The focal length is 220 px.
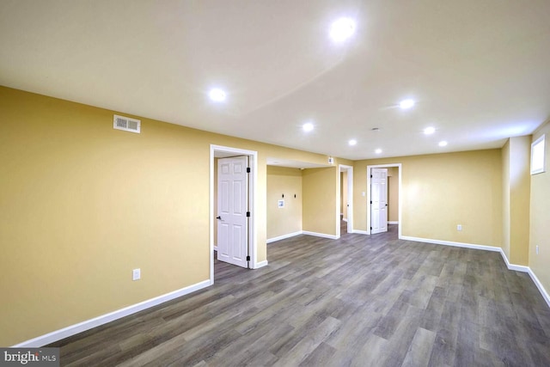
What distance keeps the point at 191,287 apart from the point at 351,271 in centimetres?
286

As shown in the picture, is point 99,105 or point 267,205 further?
point 267,205

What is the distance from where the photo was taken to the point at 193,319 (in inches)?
106

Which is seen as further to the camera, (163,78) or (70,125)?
(70,125)

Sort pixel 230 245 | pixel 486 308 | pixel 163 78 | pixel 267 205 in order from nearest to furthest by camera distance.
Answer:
1. pixel 163 78
2. pixel 486 308
3. pixel 230 245
4. pixel 267 205

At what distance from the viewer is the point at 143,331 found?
2.46 meters

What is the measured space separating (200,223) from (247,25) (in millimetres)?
2916

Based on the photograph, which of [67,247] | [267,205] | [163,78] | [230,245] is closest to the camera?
[163,78]

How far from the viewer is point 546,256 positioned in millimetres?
3066

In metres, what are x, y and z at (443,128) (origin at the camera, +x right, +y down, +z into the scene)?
(2.64, -0.86, 3.45)

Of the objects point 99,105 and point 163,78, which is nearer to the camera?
point 163,78

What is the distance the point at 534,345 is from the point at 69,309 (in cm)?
481

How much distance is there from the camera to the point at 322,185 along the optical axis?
6.98 meters

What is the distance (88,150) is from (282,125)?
2400 millimetres

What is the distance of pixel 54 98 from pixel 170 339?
2798mm

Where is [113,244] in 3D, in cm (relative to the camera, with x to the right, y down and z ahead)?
(-194, 74, 266)

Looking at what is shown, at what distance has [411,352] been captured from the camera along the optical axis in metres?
2.12

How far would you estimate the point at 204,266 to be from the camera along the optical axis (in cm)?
355

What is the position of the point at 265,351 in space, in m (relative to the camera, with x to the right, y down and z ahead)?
(-0.09, 1.64, 2.15)

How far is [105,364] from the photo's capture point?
6.52 ft

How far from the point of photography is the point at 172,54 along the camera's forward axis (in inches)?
60.9

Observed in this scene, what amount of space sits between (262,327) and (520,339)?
2700 millimetres

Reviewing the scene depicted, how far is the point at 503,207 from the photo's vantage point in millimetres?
5090
